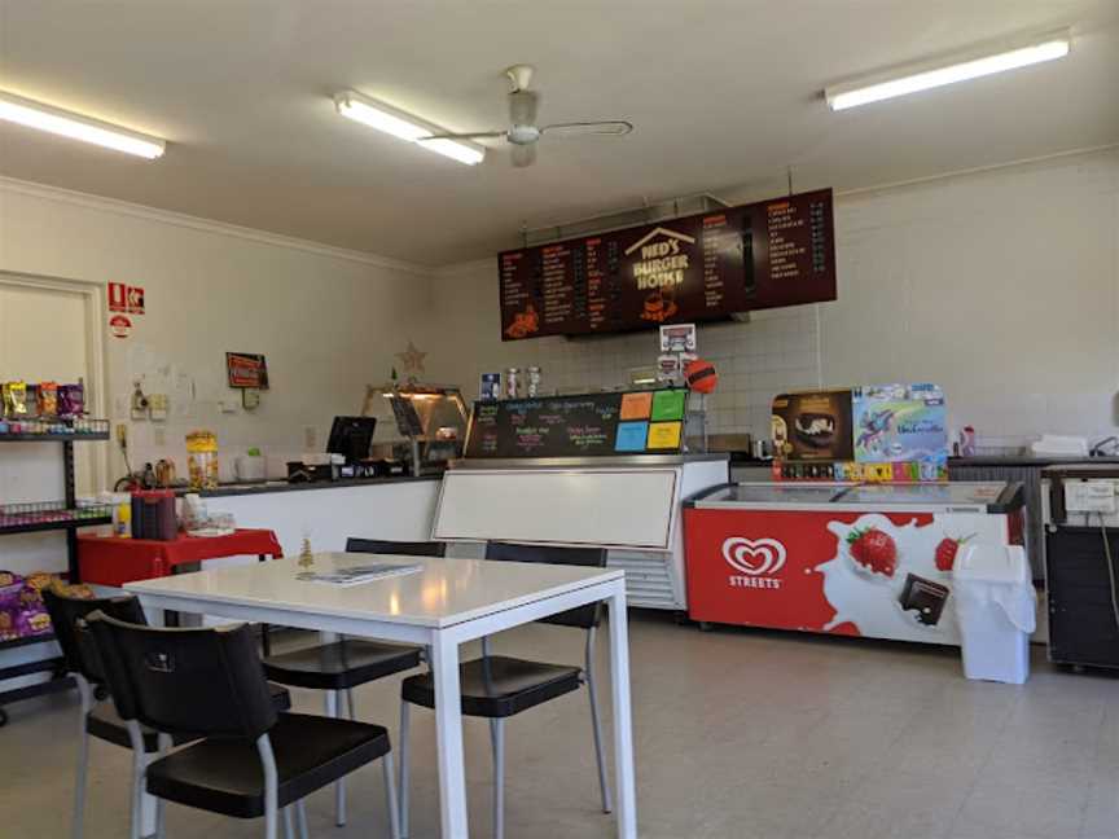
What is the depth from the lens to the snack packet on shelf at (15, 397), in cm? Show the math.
Opposite edges: (13, 381), (13, 417)
Actual size parallel to the image plane ≈ 16.9 cm
Size in the image = 417 − 381 = 36 px
Focal length ≈ 890 px
Distance = focal length × actual size / size in the image = 890 × 16.9 / 36 = 417.8 cm
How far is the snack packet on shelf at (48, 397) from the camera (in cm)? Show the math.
Opposite edges: (47, 381), (47, 417)
Actual size parallel to the image plane ≈ 17.0 cm
Size in the image = 417 − 381 = 36 px
Distance = focal length × actual size / size in the image = 890 × 17.0 / 36 = 420.3 cm
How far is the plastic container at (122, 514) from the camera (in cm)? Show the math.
Opposite edges: (122, 492), (122, 536)
Actual size parallel to the image plane ≈ 21.0 cm
Size in the image = 536 − 492 = 44 px
Distance = focal length × actual size / size in the image = 890 × 21.0 / 44 = 424.8 cm
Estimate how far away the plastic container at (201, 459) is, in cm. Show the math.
Opposite edges: (201, 430), (204, 489)
Actual size parallel to the image plane ≈ 33.6 cm
Size in the image = √((204 − 201)² + (489 − 430)²) = 59 px
Distance = focal length × actual size / size in the image = 890 × 33.6 / 59 = 506.8 cm
